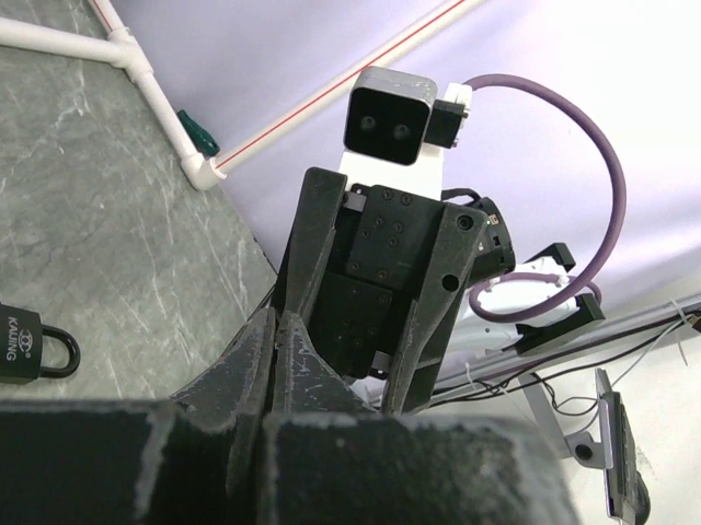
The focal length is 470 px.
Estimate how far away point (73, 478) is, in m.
0.031
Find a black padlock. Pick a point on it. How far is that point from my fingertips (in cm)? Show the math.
Where the fingertips would meet: pixel (281, 321), depth: about 14.9 cm
Black padlock: pixel (0, 330), depth: about 31.8 cm
Ahead = object depth - fingertip depth = 31.8 - 14.9 = 16.9 cm
Right of the fingertips: about -19.8 cm
Down from the fingertips: about 2.7 cm
Distance = sqrt(ahead^2 + right^2 + down^2) = sqrt(16.9^2 + (-19.8)^2 + 2.7^2) = 26.2 cm
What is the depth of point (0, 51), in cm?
46.5
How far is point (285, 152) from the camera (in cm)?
74.9
